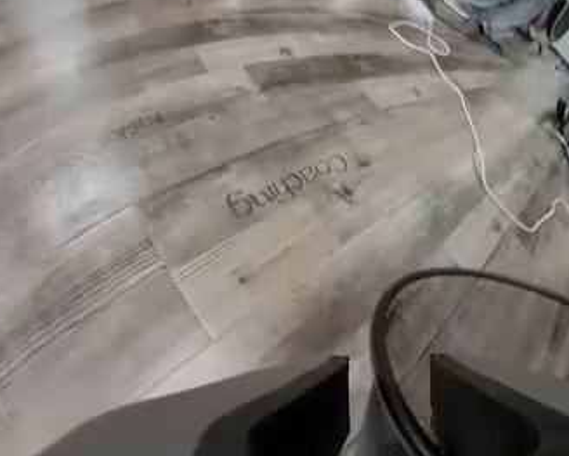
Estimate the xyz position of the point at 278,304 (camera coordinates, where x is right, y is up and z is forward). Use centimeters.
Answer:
(-1.0, -9.4, 33.2)

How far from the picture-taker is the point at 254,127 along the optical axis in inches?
17.28

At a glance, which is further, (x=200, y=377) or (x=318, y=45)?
(x=318, y=45)

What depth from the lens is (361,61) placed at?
1.938 ft

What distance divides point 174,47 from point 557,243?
3.568ft

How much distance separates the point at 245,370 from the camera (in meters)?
0.298

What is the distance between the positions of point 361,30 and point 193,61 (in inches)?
20.62

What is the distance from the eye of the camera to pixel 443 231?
1.367 feet

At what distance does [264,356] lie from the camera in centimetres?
30.6

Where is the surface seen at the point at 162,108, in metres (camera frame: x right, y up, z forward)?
(-0.210, 0.188, 0.427)

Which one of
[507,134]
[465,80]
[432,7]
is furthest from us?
[432,7]

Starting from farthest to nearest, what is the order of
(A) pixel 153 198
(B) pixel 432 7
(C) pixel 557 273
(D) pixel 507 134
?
(B) pixel 432 7
(D) pixel 507 134
(C) pixel 557 273
(A) pixel 153 198

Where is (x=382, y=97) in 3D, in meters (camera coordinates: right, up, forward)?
(0.209, 0.308, 0.542)

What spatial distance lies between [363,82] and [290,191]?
366mm

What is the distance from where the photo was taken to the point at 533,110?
0.843 meters

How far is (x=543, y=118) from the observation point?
84.7 centimetres

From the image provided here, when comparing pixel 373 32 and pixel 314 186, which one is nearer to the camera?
pixel 314 186

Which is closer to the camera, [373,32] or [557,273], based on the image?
[557,273]

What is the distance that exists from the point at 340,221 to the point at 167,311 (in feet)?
0.847

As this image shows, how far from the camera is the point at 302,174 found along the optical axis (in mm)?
415

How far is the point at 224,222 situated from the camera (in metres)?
0.367

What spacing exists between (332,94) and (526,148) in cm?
77.1

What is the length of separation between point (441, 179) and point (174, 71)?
565 mm
